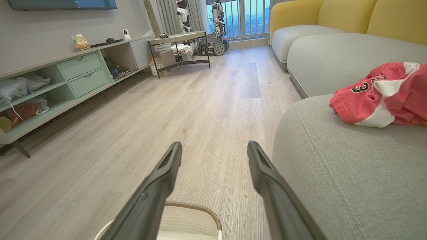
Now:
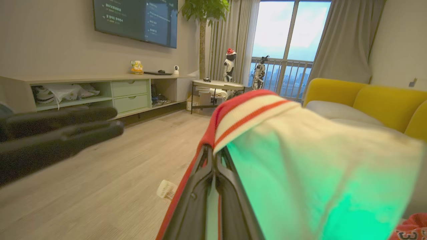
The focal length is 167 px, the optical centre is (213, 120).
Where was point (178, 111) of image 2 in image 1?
[144, 80]
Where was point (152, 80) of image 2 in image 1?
[102, 51]
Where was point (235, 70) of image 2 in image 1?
[191, 18]
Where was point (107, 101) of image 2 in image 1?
[62, 86]
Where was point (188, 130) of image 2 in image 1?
[162, 93]
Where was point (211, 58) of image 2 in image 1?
[162, 11]
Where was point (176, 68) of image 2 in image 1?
[125, 32]
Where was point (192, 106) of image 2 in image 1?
[158, 70]
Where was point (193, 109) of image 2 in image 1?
[159, 73]
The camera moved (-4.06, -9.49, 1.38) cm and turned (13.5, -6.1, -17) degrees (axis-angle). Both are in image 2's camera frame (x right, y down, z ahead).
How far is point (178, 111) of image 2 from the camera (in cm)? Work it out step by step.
Same point in image 1: (144, 80)
Lens distortion: small
With the camera's turn undone = (144, 80) rotated by (-13.5, 6.1, 17) degrees = (174, 106)
Parallax in y = 106 - 111 = -5 px, too small to triangulate
Depth by eye ≈ 251.8 cm
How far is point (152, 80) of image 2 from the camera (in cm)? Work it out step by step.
Same point in image 1: (102, 51)
Lens distortion: small
With the camera's turn undone = (102, 51) rotated by (-13.5, 6.1, 17) degrees = (149, 73)
Parallax in y = 73 - 80 = -7 px, too small to triangulate
Depth by eye ≈ 234.4 cm
